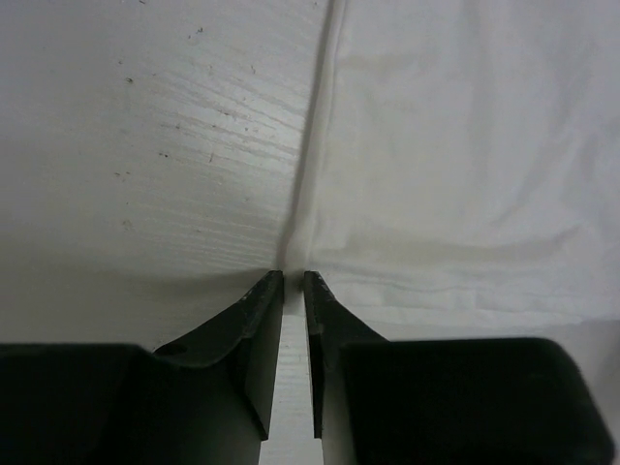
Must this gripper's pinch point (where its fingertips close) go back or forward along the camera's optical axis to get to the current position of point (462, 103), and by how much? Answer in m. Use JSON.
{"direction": "forward", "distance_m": 0.029}

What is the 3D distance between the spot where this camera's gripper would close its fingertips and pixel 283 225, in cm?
2.2

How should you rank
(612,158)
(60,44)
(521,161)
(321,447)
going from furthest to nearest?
(612,158) > (521,161) > (60,44) > (321,447)

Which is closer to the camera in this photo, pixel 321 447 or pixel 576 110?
pixel 321 447

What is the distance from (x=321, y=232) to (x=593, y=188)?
0.20 m

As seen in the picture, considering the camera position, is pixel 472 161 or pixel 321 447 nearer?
pixel 321 447

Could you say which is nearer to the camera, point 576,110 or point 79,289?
point 79,289

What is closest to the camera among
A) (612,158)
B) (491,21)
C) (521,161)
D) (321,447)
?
(321,447)

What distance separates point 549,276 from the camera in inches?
9.46

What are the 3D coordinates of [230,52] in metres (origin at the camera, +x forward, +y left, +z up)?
(0.129, 0.025, 0.064)

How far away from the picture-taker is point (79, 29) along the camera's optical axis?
11.0cm

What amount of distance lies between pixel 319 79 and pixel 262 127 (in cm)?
3.0

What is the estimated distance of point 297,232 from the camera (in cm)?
15.4

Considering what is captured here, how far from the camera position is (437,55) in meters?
0.17

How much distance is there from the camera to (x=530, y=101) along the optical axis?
0.20 meters

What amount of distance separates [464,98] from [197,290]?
0.492 feet

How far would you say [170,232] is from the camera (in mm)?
132

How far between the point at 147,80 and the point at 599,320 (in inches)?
13.20

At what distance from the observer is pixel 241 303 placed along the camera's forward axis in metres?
0.10

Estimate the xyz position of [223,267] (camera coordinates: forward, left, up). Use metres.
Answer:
(0.143, 0.030, -0.011)

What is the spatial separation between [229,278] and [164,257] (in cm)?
2.5

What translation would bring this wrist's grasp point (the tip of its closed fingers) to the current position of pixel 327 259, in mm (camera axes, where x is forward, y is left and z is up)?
(13, -15, 8)

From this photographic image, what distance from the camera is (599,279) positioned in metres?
0.27

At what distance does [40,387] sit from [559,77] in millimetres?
260

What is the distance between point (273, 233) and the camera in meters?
0.15

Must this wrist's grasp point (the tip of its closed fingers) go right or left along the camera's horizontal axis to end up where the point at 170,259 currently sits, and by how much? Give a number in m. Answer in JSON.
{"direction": "left", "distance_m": 0.042}

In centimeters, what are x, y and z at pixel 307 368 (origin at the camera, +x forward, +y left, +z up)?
(17.0, -0.2, -5.9)
